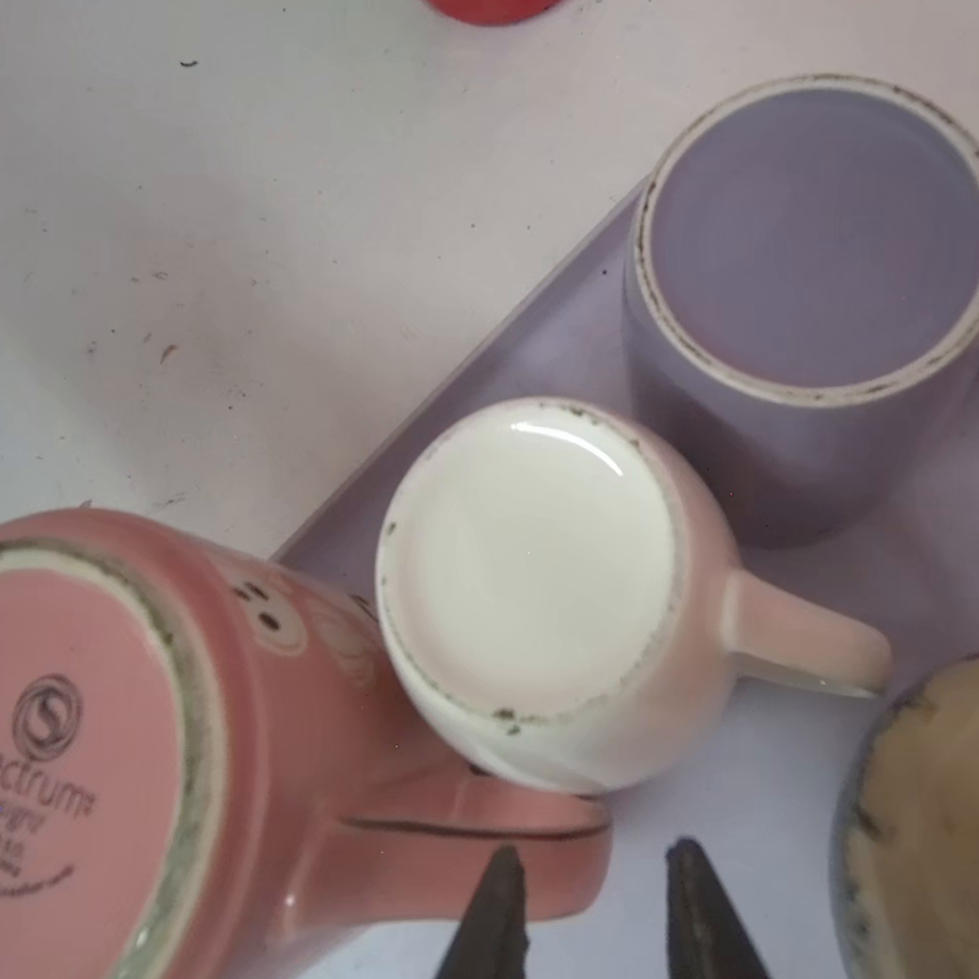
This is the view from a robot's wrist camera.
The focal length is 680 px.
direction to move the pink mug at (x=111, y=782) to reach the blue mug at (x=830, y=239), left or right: right
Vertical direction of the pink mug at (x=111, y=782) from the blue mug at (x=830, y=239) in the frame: down
